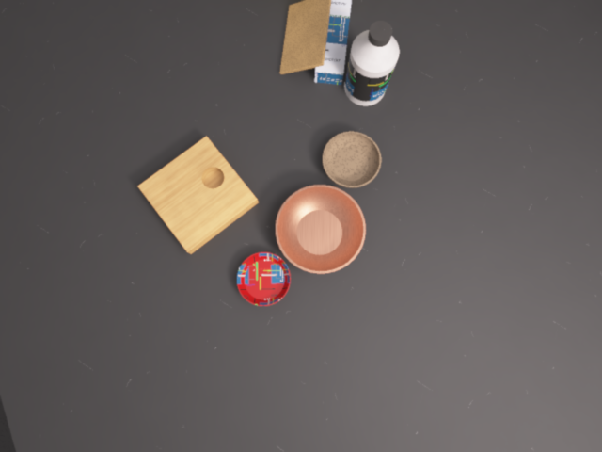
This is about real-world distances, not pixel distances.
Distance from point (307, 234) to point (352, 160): 138 millimetres
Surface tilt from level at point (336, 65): 0°
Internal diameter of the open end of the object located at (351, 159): 84 millimetres
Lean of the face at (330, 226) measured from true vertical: 90°
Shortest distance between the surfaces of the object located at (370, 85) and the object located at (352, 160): 57 millimetres
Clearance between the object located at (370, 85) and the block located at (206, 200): 220 millimetres
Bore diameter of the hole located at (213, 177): 34 millimetres
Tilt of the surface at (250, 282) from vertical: 89°
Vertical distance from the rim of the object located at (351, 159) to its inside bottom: 20 millimetres
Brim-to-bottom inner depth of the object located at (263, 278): 12 millimetres
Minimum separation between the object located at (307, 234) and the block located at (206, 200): 42 millimetres
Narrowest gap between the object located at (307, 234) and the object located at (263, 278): 13 millimetres
